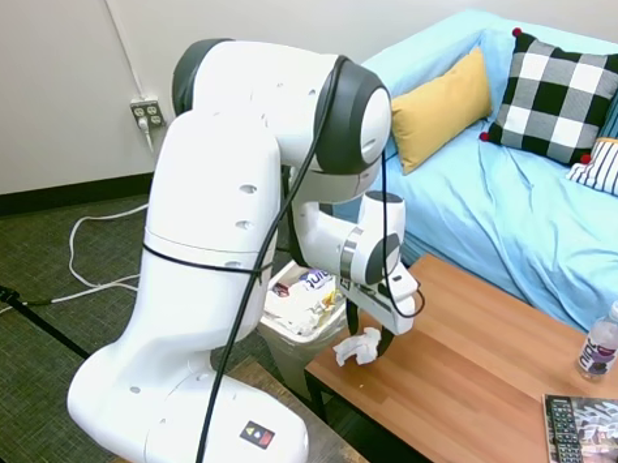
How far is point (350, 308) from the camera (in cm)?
108.0
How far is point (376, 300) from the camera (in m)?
0.99
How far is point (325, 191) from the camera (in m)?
0.67
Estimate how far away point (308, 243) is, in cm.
83.7
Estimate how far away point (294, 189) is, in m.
0.72
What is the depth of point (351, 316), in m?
1.09
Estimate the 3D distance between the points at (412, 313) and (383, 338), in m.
0.09
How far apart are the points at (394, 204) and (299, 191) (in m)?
0.21
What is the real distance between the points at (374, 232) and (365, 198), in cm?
8.1
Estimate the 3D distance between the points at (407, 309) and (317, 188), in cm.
35.7
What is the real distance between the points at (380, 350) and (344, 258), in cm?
28.3
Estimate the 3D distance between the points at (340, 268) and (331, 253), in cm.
2.8
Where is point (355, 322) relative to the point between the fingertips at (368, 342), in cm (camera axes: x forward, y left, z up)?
0.4, 2.8, 4.2
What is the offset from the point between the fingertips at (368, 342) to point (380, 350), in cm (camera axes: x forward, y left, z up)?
-4.6, -2.5, -1.1
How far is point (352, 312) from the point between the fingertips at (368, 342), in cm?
7.4
